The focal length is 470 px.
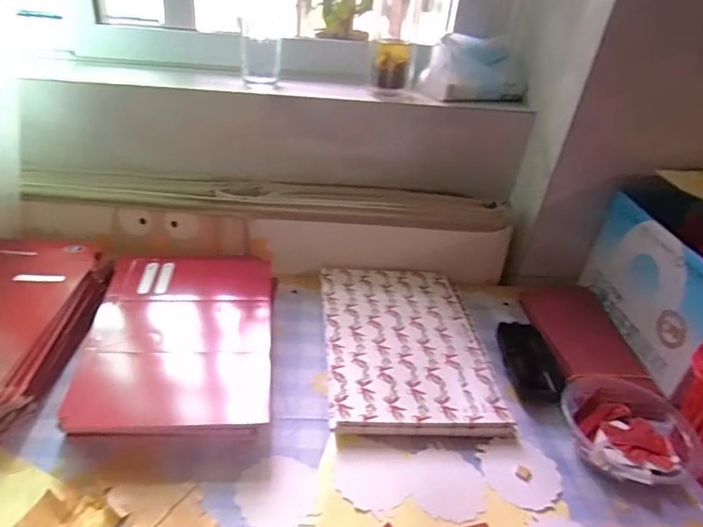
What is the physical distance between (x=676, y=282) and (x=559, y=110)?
240mm

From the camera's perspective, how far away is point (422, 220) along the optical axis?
68.9 cm

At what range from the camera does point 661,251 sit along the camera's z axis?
0.552m

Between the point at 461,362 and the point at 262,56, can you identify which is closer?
the point at 461,362

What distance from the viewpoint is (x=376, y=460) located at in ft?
1.453

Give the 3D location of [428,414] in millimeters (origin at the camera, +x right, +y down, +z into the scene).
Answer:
(74, 148, 473)

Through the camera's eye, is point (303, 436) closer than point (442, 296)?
Yes

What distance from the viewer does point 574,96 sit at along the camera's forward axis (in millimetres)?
580

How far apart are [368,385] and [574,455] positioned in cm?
20.6

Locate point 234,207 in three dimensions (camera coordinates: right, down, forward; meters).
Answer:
(-0.158, -0.075, 0.629)

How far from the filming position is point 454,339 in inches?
22.48

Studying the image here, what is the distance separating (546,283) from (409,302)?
0.190 metres

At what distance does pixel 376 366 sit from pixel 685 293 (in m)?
0.329

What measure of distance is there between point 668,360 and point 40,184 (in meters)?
0.789

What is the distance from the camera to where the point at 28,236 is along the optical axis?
0.615m

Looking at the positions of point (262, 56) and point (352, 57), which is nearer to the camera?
point (262, 56)

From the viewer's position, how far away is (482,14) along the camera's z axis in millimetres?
729

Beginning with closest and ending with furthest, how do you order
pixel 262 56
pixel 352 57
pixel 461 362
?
pixel 461 362
pixel 262 56
pixel 352 57

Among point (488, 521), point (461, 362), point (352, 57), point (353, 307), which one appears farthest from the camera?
point (352, 57)

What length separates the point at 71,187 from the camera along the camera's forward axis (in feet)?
2.025

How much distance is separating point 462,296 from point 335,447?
30.8 centimetres

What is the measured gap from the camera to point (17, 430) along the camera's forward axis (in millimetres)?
420

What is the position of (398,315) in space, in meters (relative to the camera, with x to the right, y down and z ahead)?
(0.058, 0.065, 0.597)
